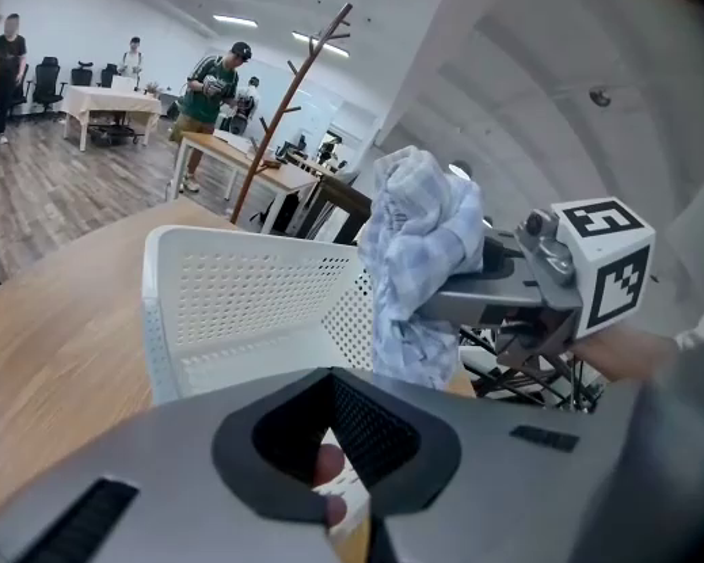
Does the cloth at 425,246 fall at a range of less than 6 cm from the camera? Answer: no
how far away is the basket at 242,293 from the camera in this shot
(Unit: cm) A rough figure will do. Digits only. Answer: 27
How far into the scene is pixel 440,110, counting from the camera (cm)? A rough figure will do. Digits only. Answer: 340
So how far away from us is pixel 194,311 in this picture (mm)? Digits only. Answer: 225
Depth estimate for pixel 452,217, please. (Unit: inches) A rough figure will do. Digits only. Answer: 5
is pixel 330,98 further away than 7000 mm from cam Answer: no
